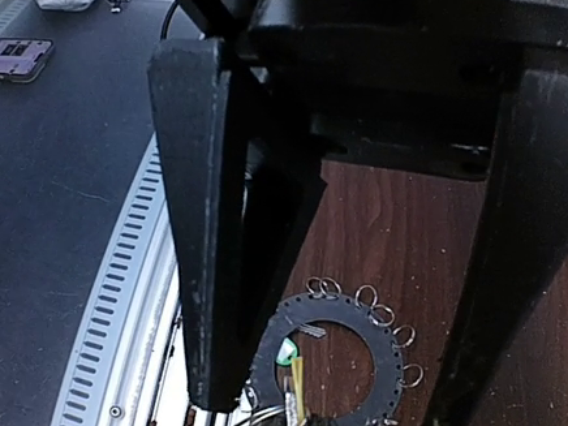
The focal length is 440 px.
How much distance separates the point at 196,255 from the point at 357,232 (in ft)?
1.19

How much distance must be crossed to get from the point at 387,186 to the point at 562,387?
0.28m

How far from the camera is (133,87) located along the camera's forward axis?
50.8cm

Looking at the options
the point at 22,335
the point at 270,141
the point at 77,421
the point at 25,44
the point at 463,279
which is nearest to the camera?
the point at 270,141

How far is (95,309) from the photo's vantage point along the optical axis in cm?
36.4

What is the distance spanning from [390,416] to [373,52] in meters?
0.34

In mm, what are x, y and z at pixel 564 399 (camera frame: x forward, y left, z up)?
(349, -275, -186)

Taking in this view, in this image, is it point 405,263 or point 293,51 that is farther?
point 405,263

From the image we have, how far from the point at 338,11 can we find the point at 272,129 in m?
0.03

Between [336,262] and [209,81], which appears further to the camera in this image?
[336,262]

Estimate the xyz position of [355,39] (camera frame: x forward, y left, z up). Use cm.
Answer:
(7.1, -1.2, 3.0)

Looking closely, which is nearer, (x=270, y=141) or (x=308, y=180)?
(x=270, y=141)

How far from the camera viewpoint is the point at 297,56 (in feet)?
0.27

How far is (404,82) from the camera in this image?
0.256 feet

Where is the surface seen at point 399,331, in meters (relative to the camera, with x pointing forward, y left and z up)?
(0.382, -0.104, -0.108)

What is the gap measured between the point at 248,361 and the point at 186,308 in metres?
0.03

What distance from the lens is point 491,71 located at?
65 mm

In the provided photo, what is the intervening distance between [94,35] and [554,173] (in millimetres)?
640

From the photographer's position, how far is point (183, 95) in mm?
81

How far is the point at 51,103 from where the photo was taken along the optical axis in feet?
1.59

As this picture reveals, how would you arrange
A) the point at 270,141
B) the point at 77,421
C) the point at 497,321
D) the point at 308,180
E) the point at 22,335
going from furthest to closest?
1. the point at 22,335
2. the point at 77,421
3. the point at 308,180
4. the point at 270,141
5. the point at 497,321

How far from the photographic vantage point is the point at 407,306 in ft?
1.29

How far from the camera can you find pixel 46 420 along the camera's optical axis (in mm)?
307
